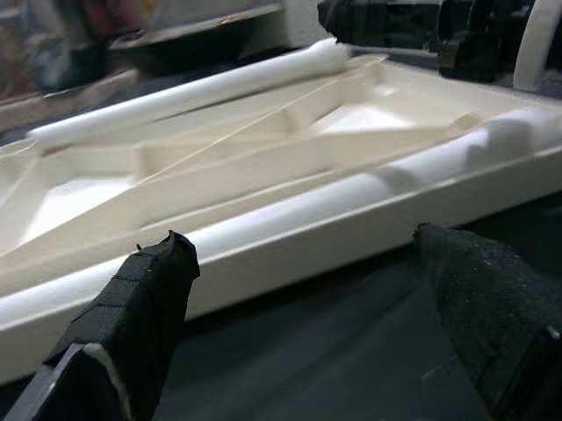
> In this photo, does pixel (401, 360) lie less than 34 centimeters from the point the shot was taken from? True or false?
true
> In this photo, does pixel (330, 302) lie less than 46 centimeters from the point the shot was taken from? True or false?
true
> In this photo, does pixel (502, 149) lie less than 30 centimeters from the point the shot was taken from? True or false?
true
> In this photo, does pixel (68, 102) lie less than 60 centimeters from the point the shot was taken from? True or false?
false
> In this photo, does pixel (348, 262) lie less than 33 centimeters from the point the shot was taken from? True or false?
true
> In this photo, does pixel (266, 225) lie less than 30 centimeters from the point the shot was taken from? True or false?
true
